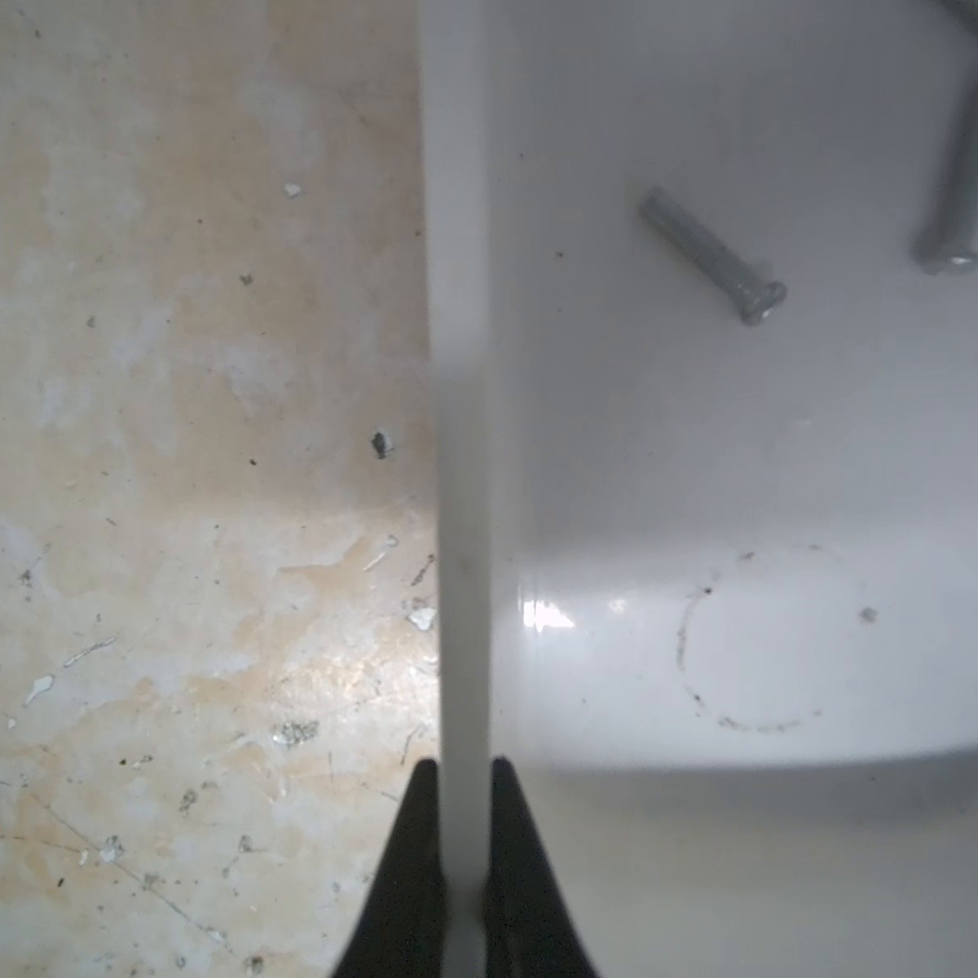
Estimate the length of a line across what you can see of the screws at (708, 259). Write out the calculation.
Physical span ≈ 3.6 cm
Edge pixels: (640, 205), (771, 309)
Apparent span = √((771 - 640)² + (309 - 205)²) = 167 px
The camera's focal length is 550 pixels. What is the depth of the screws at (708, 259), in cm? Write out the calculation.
Distance = focal length × physical span / apparent span = 550 × 3.6 / 167 = 11.9 cm
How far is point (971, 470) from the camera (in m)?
0.123
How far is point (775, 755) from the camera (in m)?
0.139
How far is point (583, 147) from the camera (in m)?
0.119
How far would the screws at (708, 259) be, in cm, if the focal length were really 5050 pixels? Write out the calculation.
Distance = focal length × physical span / apparent span = 5050 × 3.6 / 167 = 108.9 cm
